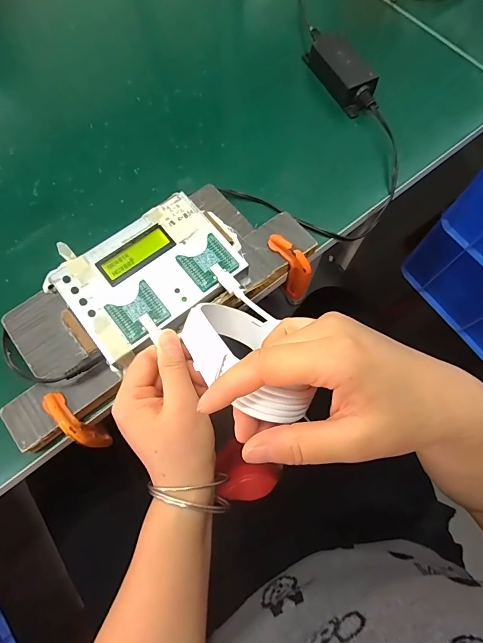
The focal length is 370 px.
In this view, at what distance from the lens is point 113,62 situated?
0.954 metres

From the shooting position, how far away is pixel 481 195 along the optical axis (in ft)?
1.759

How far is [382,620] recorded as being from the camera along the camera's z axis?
9.11 inches

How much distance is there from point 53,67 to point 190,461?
1142 millimetres

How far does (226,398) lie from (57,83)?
1.172 m

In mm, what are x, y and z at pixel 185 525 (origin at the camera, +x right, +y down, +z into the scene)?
(-39, 141, 256)

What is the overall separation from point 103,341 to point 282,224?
199 millimetres

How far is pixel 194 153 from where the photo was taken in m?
0.414

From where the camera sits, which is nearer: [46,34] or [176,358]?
[176,358]

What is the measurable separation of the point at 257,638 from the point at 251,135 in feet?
1.533

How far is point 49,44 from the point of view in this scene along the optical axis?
0.941 metres

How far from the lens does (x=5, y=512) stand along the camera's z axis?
66.4cm

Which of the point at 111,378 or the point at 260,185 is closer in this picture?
the point at 111,378

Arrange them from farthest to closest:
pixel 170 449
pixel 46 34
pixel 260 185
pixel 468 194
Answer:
pixel 46 34 → pixel 468 194 → pixel 260 185 → pixel 170 449

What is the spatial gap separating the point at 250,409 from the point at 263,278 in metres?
0.165

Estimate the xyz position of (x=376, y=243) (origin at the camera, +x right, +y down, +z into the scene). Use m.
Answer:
(0.378, -0.217, 1.039)

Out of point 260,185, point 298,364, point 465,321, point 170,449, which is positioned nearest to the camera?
point 298,364

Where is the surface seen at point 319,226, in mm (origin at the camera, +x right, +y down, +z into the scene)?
(81, -98, 384)

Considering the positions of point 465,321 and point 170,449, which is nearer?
point 170,449

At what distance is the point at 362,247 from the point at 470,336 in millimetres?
452

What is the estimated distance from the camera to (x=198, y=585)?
263 mm

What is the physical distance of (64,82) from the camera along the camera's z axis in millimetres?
1005

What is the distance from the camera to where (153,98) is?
44.0 cm
